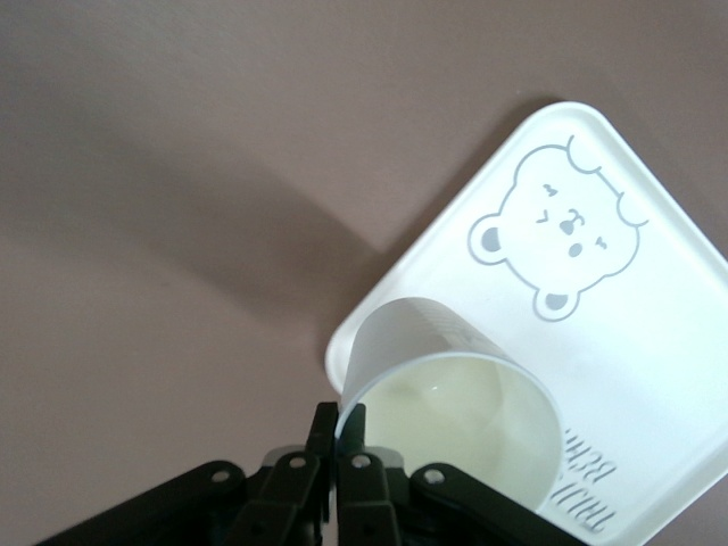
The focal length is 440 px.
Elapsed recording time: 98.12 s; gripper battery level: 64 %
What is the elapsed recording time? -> The elapsed recording time is 98.12 s.
Report the point-to-point distance between the cup wall at pixel column 444, row 341 and point column 461, row 286. Report lengths in m. A rough figure will do. Return JSON. -> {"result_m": 0.14}
Estimate depth: point column 656, row 214. Report lengths in m. A rough figure will do. Return JSON. -> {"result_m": 0.27}
Pick the nearer of point column 43, row 463 and the cup wall at pixel column 444, row 341. Return JSON. -> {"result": "cup wall at pixel column 444, row 341"}
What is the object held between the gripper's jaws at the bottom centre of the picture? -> It is a white cup.
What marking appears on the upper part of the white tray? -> A grey line drawing of a bear's face appears there.
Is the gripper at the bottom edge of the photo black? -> Yes, it is black.
